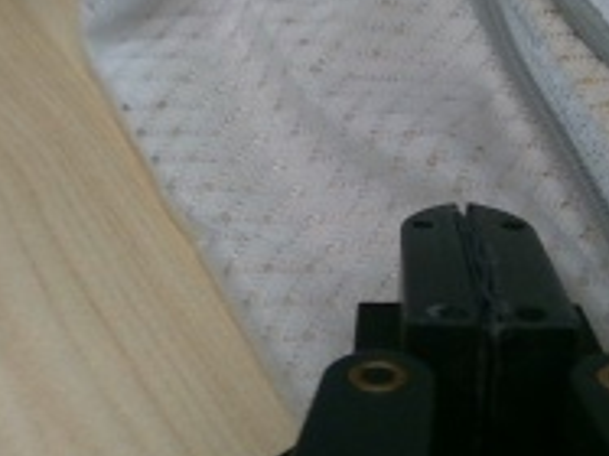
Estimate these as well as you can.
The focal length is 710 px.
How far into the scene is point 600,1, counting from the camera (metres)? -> 0.139 m
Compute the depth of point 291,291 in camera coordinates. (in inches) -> 4.8 in
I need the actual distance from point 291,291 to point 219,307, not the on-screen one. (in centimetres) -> 1.3 cm
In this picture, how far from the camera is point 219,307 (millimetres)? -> 124 mm
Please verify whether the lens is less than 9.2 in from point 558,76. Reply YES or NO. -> YES
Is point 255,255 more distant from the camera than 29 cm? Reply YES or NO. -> NO
